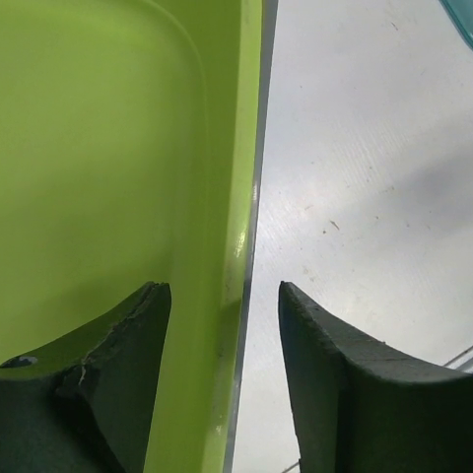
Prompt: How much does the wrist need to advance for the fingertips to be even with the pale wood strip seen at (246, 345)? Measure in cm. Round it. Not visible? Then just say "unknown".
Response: unknown

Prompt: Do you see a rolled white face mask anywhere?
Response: No.

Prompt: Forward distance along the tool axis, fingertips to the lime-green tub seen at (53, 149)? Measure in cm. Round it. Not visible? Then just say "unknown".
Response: The lime-green tub seen at (53, 149): 9 centimetres.

